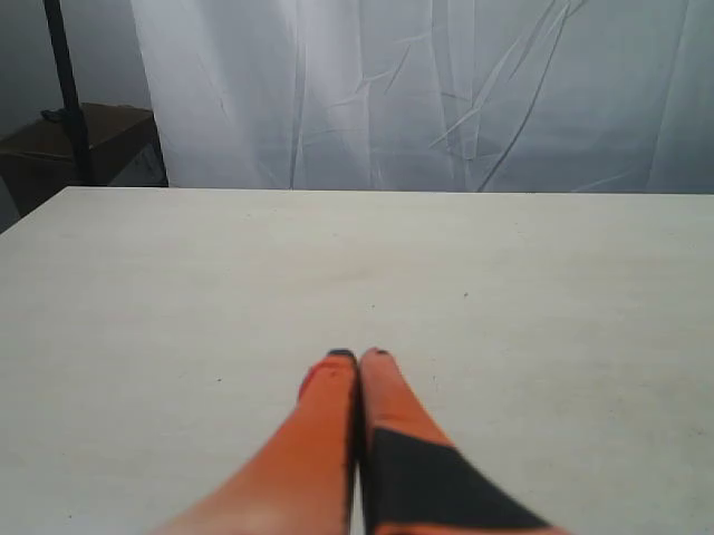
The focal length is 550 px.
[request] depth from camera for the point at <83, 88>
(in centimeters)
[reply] Around 93 centimetres.
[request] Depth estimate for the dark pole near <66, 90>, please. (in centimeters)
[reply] Roughly 73 centimetres.
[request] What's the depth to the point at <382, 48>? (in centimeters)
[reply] Depth: 75 centimetres.
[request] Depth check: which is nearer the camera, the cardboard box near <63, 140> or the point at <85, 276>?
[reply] The point at <85, 276> is closer.
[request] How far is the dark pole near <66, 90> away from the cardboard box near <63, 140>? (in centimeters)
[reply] It comes to 13 centimetres.
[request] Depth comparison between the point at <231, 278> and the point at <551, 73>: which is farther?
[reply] The point at <551, 73>.
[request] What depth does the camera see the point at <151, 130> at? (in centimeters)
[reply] It's 94 centimetres away.
